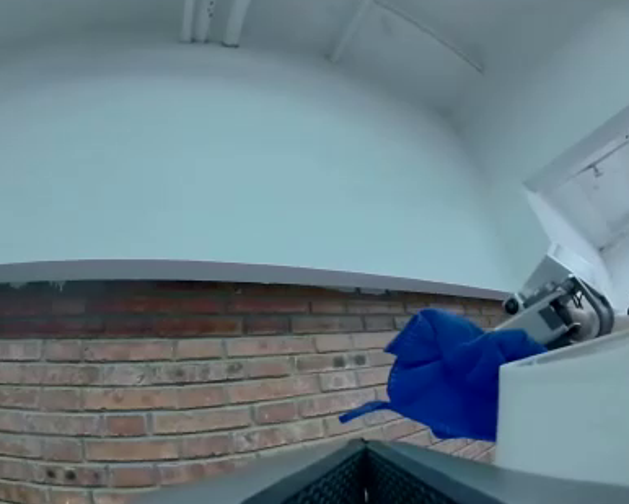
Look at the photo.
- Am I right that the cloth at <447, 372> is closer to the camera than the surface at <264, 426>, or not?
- Yes
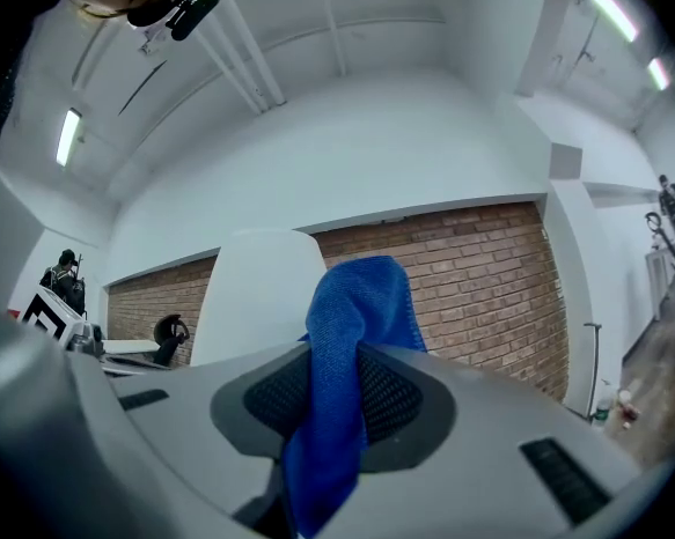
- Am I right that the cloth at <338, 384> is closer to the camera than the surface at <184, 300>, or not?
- Yes
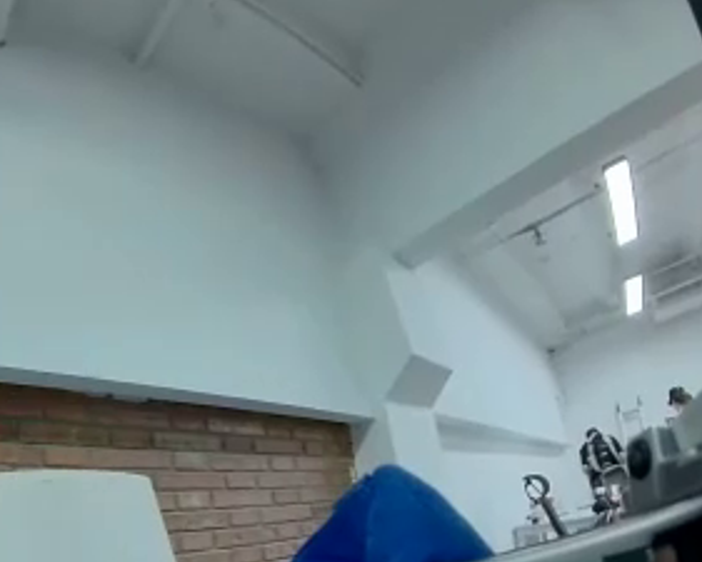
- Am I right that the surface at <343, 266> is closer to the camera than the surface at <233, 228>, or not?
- No
